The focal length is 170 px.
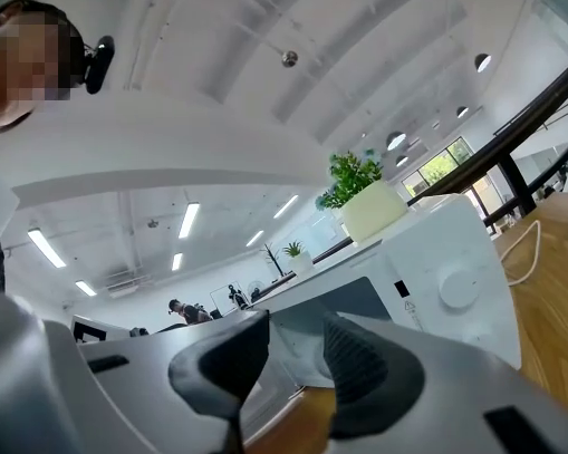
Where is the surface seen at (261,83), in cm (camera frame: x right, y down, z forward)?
(-39.6, -230.0, 223.2)

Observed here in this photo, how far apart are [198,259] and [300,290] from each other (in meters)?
6.524

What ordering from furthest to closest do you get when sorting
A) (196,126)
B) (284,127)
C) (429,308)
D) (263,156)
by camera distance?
(284,127) > (263,156) > (196,126) > (429,308)

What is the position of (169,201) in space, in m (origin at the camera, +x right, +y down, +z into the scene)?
(-2.588, -0.578, 3.426)

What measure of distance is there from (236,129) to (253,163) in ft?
2.189

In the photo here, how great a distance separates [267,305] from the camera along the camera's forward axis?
329 mm

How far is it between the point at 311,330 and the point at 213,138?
77.69 inches

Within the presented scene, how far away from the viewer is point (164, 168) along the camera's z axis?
1146 mm

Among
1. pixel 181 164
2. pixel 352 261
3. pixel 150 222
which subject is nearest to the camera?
pixel 352 261

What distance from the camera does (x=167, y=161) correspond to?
3.904ft

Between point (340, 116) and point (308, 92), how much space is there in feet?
4.283

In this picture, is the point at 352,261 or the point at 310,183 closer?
the point at 352,261

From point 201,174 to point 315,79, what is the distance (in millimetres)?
2747

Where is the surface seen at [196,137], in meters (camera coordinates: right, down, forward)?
(-0.901, -0.910, 1.532)

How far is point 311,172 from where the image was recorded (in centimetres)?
290.2

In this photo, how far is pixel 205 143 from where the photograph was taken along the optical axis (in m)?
1.574

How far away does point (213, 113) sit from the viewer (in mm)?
1960

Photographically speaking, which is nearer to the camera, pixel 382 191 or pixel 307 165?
pixel 382 191

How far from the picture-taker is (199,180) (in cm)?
147.2

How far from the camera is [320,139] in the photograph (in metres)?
4.073

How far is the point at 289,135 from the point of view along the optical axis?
3278 mm

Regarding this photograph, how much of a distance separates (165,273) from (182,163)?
574.0 cm

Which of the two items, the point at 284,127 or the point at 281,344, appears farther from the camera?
the point at 284,127
